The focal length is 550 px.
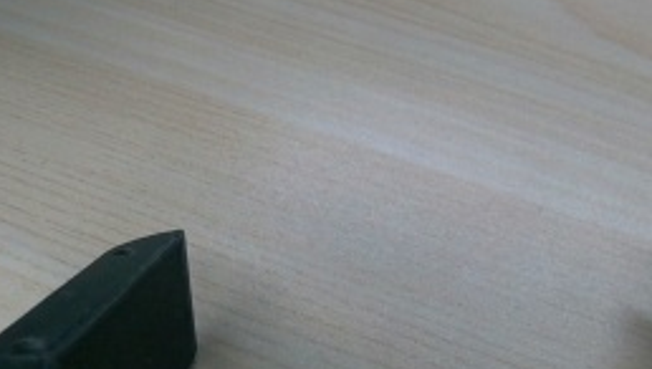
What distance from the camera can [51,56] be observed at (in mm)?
121

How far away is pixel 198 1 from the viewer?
0.13 meters

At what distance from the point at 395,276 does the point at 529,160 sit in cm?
3.4

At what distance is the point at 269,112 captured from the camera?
108 millimetres

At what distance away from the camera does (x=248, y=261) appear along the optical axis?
0.09m

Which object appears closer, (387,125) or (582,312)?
(582,312)

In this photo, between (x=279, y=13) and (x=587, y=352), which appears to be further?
(x=279, y=13)

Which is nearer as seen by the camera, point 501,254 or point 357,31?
point 501,254

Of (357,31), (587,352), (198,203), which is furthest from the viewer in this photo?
(357,31)

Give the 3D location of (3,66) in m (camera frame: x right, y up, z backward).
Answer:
(-0.065, 0.024, -0.120)

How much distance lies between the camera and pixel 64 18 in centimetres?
12.7

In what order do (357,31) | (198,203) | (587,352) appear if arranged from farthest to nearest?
1. (357,31)
2. (198,203)
3. (587,352)

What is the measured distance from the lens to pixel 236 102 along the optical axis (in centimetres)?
11.0

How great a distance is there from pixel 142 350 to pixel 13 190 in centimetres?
5.6

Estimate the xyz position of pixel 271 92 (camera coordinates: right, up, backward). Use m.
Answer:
(-0.010, 0.018, -0.111)

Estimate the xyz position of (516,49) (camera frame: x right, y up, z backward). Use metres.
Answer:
(0.040, 0.028, -0.113)

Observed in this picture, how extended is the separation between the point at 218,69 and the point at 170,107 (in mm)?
13

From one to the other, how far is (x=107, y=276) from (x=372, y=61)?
71 millimetres

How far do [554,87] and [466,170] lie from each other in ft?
0.09

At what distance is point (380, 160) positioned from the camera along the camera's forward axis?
0.328 ft

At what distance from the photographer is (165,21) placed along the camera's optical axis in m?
0.12

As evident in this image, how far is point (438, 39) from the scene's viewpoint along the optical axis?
0.12 meters

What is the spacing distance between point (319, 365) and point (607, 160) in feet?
0.21
